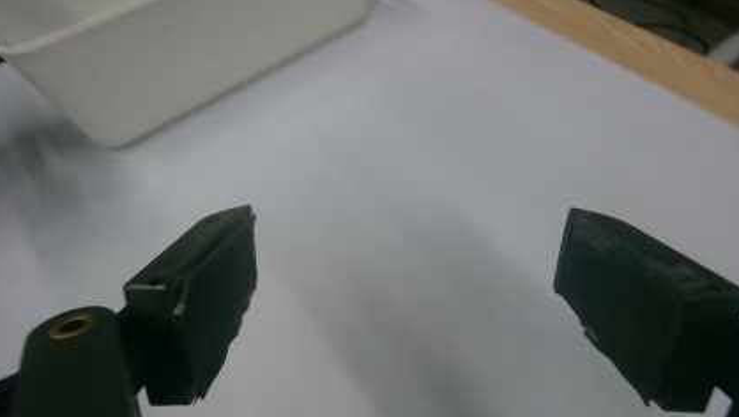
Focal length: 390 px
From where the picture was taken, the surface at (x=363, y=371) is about 207 mm away.
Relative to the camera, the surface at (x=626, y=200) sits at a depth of 260 mm.
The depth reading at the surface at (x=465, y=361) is 208 mm.
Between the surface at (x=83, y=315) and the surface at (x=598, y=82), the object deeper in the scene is the surface at (x=598, y=82).
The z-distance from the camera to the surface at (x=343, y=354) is 212 mm.
